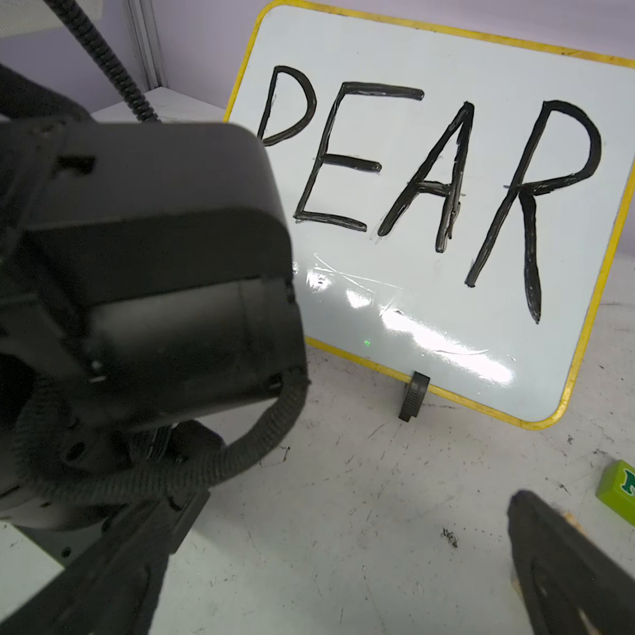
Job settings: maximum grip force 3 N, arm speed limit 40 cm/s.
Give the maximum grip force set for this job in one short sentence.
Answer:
The maximum grip force is 3 N.
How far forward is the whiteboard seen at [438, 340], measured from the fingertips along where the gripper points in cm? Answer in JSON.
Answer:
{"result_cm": 18.6}
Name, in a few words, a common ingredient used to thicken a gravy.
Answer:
Flour or cornstarch
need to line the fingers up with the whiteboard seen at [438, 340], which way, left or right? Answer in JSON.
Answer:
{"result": "right"}
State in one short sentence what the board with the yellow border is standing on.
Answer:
The board is standing on a white, scuffed tabletop.
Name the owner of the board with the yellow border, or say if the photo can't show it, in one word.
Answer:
Unknown
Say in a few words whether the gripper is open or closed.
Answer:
It is open.
